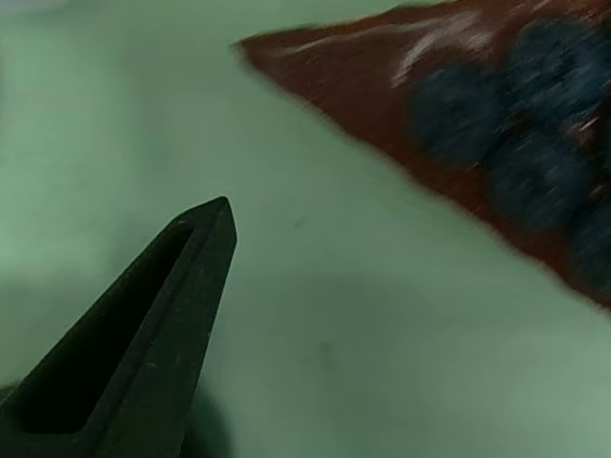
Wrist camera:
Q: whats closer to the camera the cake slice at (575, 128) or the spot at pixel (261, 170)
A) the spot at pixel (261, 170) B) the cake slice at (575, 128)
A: B
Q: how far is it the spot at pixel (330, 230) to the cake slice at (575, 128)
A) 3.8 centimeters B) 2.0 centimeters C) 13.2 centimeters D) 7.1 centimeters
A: D
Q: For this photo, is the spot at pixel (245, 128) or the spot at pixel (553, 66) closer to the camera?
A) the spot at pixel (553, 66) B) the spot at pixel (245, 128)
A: A
